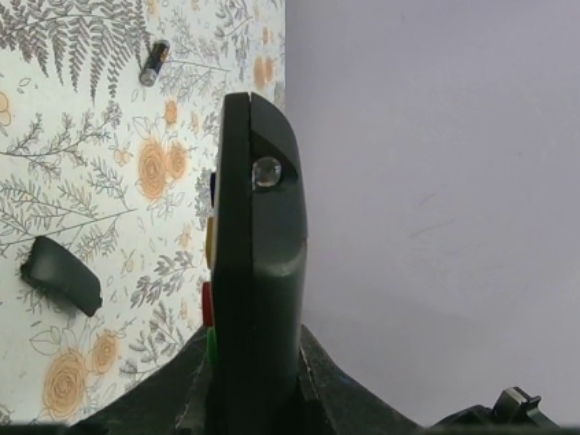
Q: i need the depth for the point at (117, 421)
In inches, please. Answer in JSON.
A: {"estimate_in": 2.9}
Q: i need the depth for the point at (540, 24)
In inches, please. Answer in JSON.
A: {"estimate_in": 28.3}
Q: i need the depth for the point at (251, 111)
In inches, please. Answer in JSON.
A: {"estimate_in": 3.7}
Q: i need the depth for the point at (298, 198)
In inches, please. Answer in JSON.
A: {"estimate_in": 3.2}
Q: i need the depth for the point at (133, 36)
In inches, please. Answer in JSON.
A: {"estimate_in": 15.0}
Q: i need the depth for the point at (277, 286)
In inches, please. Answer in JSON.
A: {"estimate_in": 2.8}
